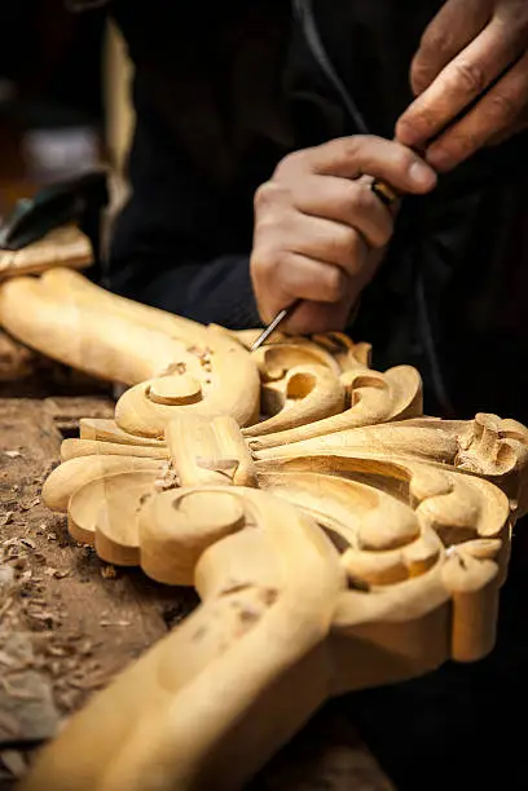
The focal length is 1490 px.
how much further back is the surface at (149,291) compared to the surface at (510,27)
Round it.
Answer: 10 inches farther.
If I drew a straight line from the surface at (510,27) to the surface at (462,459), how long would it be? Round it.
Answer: Roughly 10 inches in a straight line.
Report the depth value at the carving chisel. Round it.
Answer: 35 inches from the camera.
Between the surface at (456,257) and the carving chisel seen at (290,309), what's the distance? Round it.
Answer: Around 6 inches, point to point.
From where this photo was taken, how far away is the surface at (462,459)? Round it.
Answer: It's about 29 inches away.
